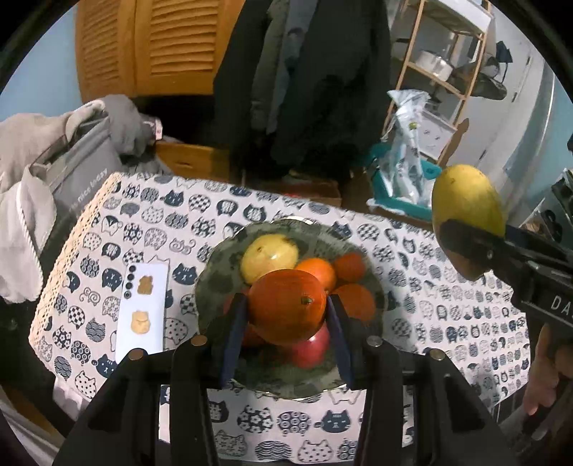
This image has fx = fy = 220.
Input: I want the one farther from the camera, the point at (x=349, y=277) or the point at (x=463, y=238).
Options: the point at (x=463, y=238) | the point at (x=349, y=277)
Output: the point at (x=349, y=277)
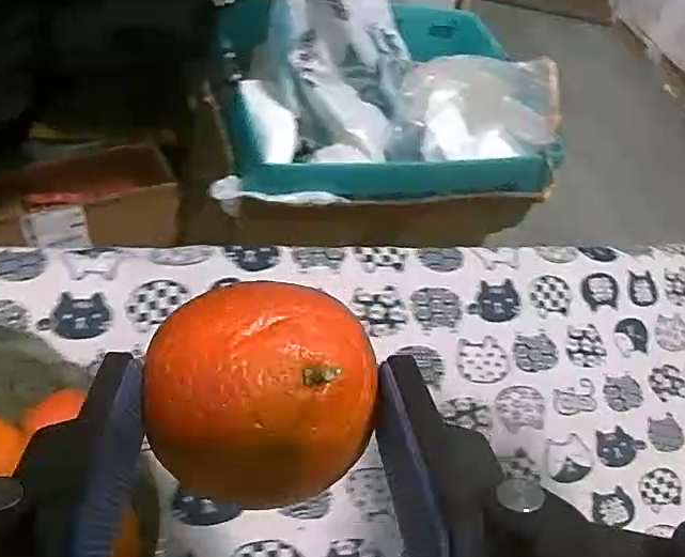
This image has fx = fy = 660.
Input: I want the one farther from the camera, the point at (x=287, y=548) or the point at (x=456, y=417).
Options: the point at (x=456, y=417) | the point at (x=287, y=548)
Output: the point at (x=456, y=417)
